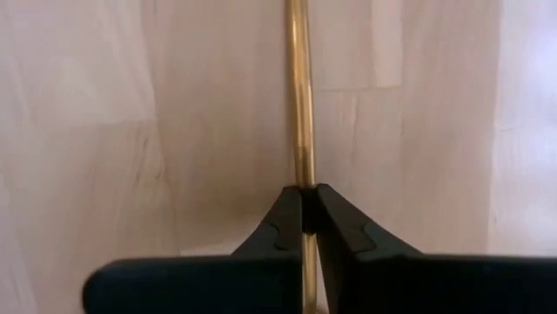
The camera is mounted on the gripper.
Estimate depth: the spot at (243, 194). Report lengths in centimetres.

Roughly 9.9 cm.

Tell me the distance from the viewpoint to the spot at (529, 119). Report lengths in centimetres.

The depth is 12.3 cm.

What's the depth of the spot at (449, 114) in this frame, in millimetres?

It's 114 mm away.

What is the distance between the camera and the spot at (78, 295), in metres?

Its depth is about 0.092 m.

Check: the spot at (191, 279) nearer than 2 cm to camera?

no

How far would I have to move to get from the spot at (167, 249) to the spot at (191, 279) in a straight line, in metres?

It's about 0.070 m.

